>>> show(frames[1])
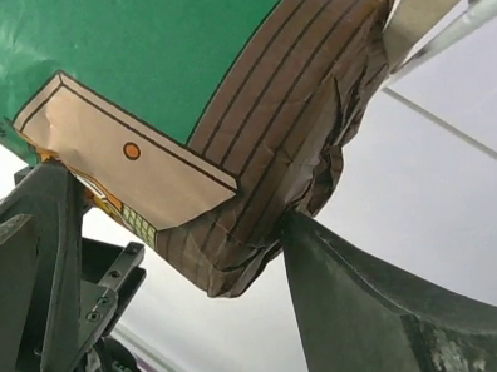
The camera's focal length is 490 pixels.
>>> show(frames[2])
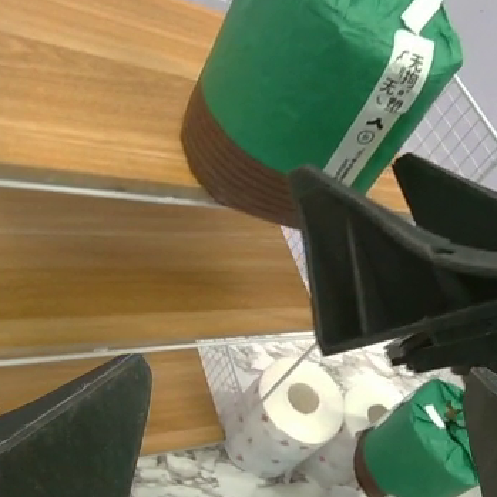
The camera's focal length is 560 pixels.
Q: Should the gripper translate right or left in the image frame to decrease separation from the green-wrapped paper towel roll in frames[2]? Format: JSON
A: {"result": "right"}
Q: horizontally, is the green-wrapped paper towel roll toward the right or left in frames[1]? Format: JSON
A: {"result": "left"}
